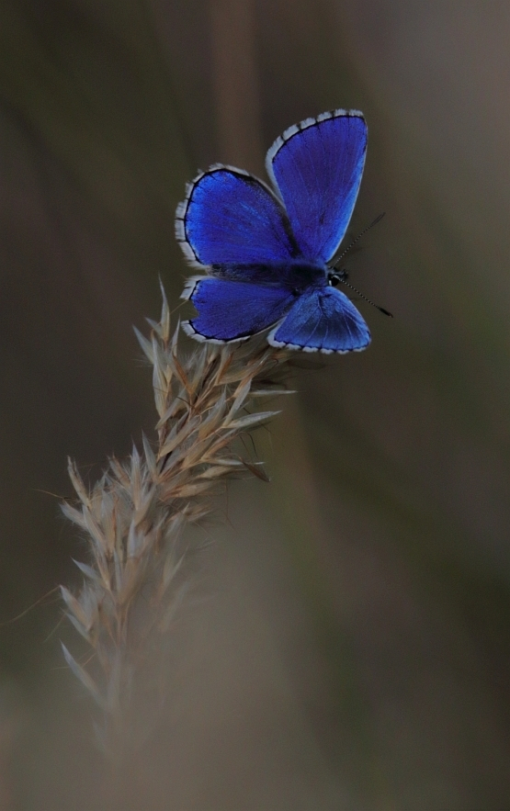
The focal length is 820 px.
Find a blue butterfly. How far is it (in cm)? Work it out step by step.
Position in the image: (277, 241)
Endpoints: (245, 338), (319, 116)
Apparent span = sqrt((319 - 245)**2 + (338 - 116)**2) = 234 px
Physical span ~ 2.5 cm
Distance from the camera = focal length * physical span / apparent span = 820 * 2.5 / 234 = 8.8 cm
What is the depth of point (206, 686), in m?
0.074
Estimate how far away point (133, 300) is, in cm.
10.7
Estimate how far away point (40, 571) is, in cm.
9.9
